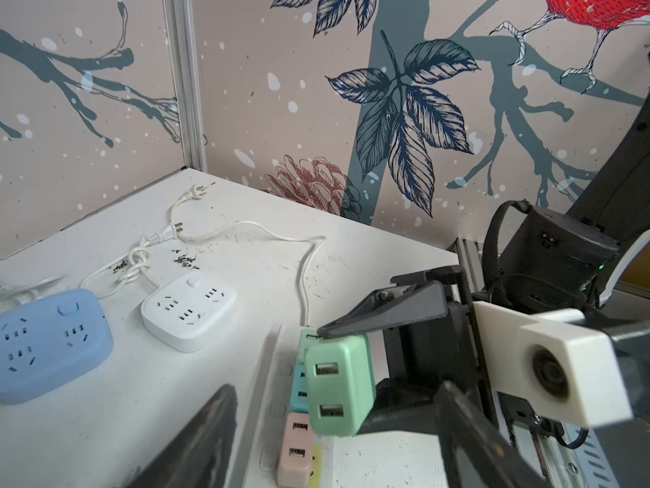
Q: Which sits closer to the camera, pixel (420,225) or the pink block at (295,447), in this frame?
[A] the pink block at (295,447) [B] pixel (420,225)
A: A
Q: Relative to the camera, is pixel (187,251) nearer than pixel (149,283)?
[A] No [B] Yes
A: A
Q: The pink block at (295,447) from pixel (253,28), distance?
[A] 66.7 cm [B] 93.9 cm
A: A
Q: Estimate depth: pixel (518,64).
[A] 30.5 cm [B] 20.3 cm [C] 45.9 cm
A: C
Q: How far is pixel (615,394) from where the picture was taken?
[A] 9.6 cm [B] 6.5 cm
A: A
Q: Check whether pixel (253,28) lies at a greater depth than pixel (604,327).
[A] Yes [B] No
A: A
